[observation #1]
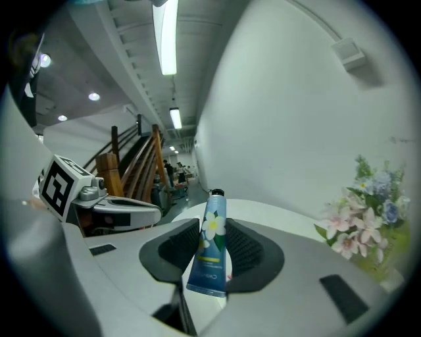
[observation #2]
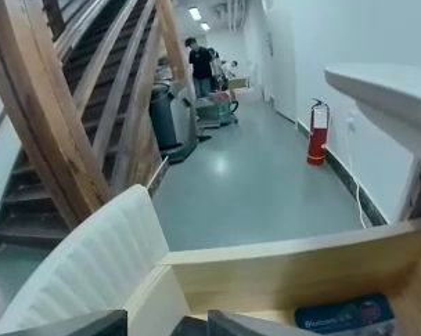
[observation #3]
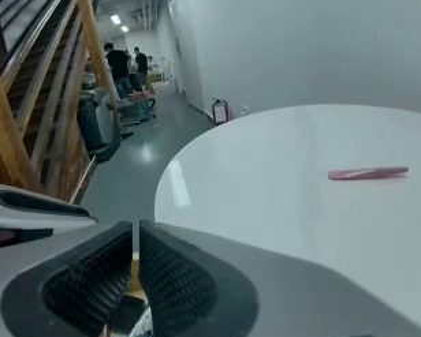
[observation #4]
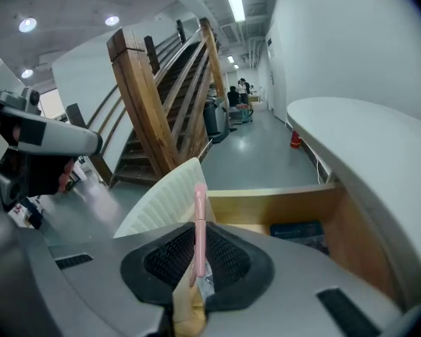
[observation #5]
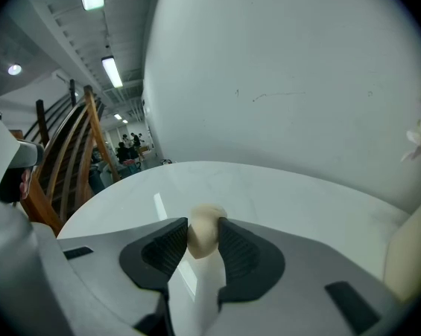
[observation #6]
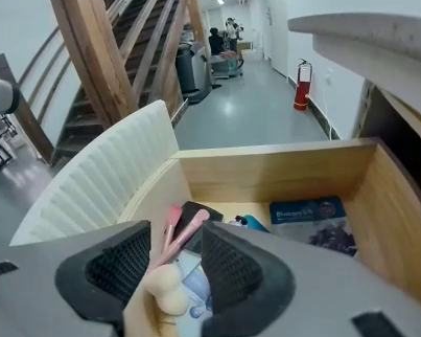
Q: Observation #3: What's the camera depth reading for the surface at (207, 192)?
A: about 0.28 metres
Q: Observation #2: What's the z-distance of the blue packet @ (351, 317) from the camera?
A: about 0.18 metres
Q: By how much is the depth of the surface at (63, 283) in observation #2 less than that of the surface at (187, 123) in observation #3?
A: 2.74 metres
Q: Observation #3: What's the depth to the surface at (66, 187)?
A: about 1.25 metres
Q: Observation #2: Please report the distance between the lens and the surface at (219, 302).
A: about 0.19 metres
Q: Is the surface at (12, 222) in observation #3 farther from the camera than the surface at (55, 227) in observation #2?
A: no
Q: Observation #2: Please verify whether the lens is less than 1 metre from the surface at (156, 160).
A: no
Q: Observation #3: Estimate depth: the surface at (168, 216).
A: about 0.25 metres
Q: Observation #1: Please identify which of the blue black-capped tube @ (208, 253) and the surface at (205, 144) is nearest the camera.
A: the blue black-capped tube @ (208, 253)
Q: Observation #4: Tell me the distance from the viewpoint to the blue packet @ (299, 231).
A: about 0.20 metres
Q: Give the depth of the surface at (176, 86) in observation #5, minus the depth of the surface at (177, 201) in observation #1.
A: -2.39 metres
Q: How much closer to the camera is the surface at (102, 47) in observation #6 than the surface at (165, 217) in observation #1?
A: 1.71 metres
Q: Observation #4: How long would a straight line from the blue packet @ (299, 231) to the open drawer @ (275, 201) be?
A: about 0.10 metres
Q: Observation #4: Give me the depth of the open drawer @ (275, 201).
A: about 0.20 metres
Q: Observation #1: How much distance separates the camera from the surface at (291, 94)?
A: about 0.31 metres
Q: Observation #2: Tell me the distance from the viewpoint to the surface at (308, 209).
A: about 1.23 metres
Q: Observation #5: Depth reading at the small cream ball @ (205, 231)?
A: about 0.11 metres
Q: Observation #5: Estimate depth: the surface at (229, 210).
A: about 0.20 metres
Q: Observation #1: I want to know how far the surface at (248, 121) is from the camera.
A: about 0.69 metres
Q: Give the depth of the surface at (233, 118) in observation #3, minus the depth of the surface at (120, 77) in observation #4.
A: 1.44 metres
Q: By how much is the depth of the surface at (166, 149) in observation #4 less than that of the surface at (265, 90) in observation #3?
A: 0.50 metres
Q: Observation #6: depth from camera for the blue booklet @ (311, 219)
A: about 0.22 metres
